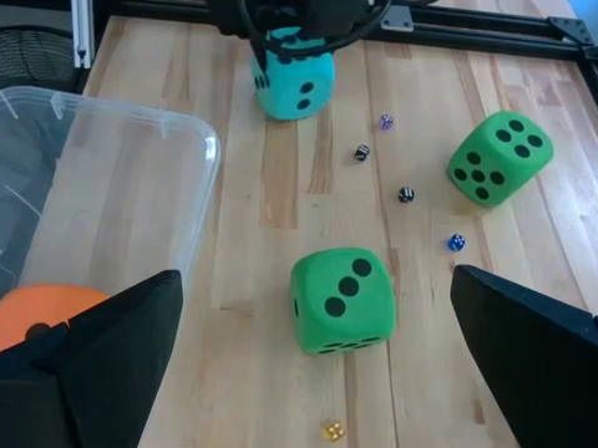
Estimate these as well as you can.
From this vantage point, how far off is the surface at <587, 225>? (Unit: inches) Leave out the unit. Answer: 19.8
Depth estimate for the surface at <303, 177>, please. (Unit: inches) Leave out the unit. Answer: 19.0
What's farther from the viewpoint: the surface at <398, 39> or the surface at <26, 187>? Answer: surface at <398, 39>
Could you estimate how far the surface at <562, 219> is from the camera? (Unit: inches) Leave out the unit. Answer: 19.8
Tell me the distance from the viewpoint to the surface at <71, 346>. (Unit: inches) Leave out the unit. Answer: 2.5
